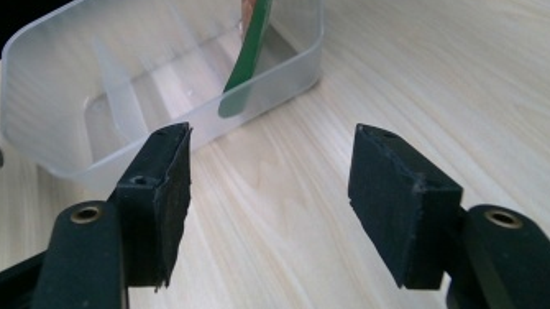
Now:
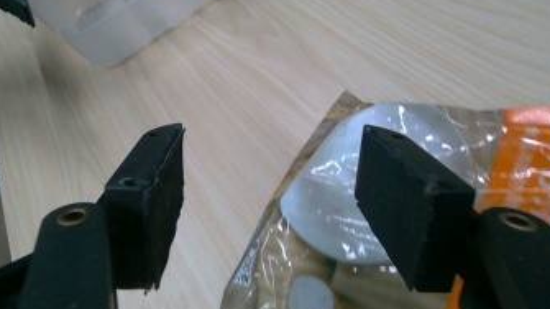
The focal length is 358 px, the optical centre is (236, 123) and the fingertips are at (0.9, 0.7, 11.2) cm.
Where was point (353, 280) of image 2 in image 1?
out of view
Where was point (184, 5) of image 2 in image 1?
[205, 133]
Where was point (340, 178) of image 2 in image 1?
out of view
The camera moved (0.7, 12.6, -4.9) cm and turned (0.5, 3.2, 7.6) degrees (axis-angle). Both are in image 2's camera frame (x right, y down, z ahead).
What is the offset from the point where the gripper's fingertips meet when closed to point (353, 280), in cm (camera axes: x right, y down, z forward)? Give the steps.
In image 1: out of view, so can't triangulate
Depth ~ 14.5 cm
Right of the camera = (x - centre x) * depth / focal length = (353 - 236) * 14.5 / 358 = 4.7 cm
Down from the camera = (y - centre y) * depth / focal length = (280 - 123) * 14.5 / 358 = 6.4 cm
From the fingertips = (right, down, depth) - fingertips = (4.7, 6.4, 14.5) - (0.9, 0.7, 11.2) = (3.8, 5.7, 3.3) cm
Would closing now pinch that exact spot? no
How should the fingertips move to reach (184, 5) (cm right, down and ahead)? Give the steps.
In image 1: (205, 133)
Lens distortion: small
Corrected for the turn = (205, 133) rotated by (-0.5, -3.2, -7.6) degrees = (187, 142)
Disparity in y = 142 - 5 = 137 px
Pixels from centre = 142 - 123 = 19 px
Depth = (focal length * move down - pixels from centre * move ahead) / disparity = (358 * 12.6 - 19 * (-4.9)) / 137 = (4510.8 - (-93.1)) / 137 = 4603.9 / 137 = 33.6 cm
Right of the camera = (x - centre x) * depth / focal length = (184 - 236) * 33.6 / 358 = -4.9 cm
Down from the camera = (y - centre y) * depth / focal length = (5 - 123) * 33.6 / 358 = -11.1 cm
From the fingertips = (right, down, depth) - fingertips = (-4.9, -11.1, 33.6) - (0.9, 0.7, 11.2) = (-5.8, -11.8, 22.4) cm
Would closing now pinch that exact spot? no
